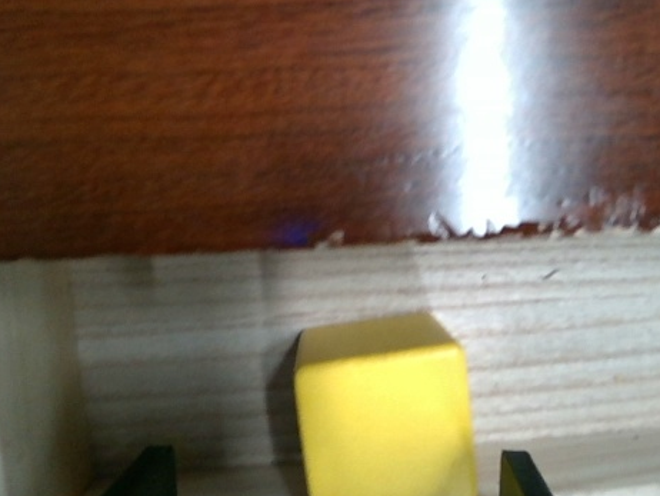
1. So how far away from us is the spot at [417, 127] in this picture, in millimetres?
110
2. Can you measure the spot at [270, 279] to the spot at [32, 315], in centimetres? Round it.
7
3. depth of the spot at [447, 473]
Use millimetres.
156
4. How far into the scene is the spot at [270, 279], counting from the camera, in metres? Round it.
0.20
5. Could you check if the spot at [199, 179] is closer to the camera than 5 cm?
No
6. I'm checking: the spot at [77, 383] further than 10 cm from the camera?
Yes
